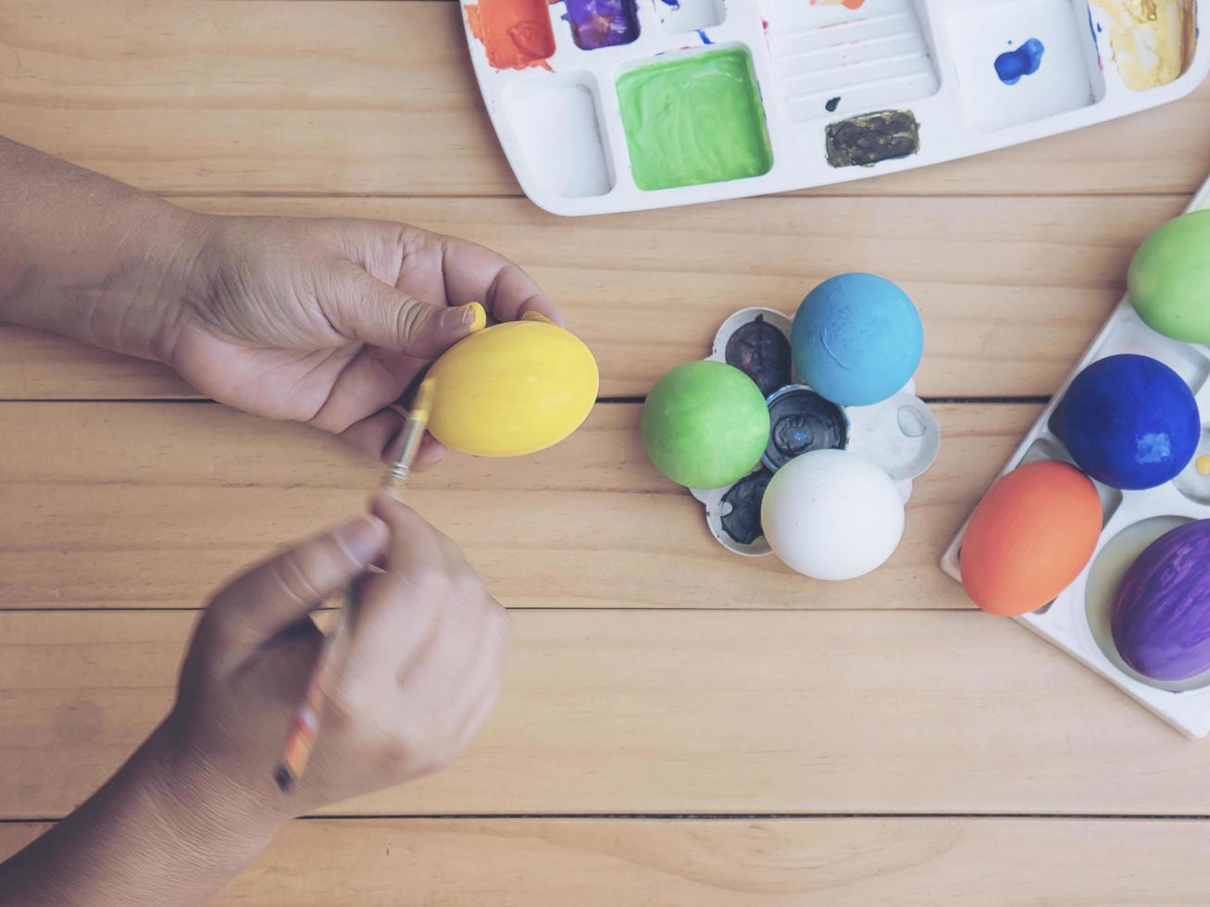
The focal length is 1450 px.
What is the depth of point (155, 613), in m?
0.53
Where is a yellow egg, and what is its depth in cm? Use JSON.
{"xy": [512, 390], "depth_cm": 46.8}
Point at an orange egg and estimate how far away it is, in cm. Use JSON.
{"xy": [1029, 537], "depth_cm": 49.5}
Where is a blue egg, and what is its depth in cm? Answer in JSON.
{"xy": [1129, 422], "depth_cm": 49.3}
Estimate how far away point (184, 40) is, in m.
0.56
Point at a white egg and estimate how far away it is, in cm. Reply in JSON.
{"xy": [832, 515], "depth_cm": 48.9}
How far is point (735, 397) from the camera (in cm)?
49.7
